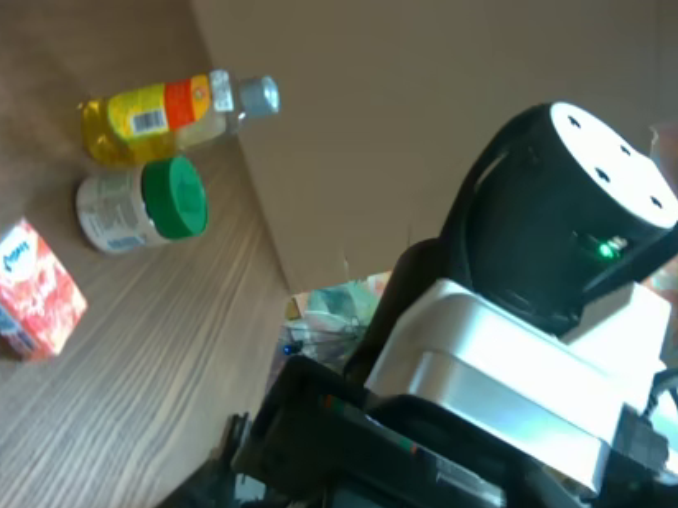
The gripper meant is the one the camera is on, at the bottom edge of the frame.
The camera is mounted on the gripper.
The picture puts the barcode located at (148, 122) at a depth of forty-four centimetres.
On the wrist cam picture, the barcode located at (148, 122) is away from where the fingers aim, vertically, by one centimetre up.
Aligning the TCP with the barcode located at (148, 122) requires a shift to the left.
